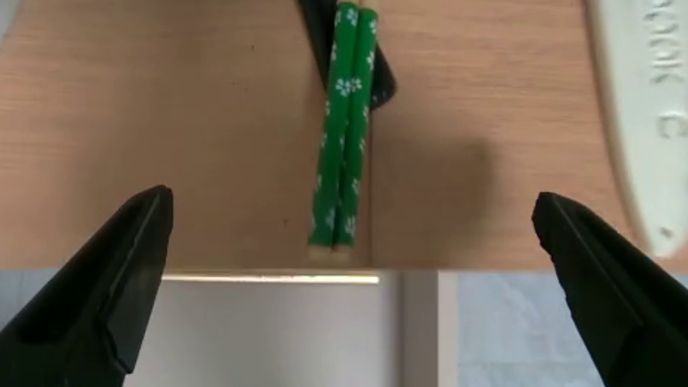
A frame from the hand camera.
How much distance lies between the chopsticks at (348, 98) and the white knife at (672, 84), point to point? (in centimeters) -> approximately 12.7 centimeters
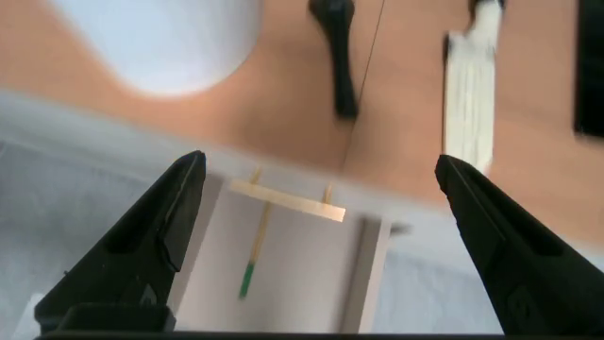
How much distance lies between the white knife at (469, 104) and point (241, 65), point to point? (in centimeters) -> approximately 22.3 centimeters
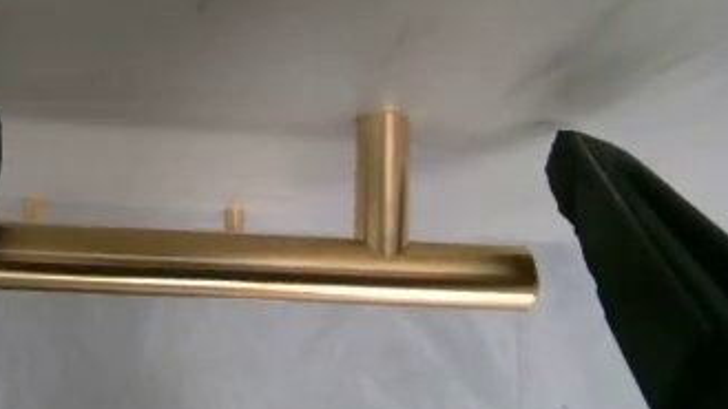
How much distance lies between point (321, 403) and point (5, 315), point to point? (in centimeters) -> approximately 23.2 centimeters
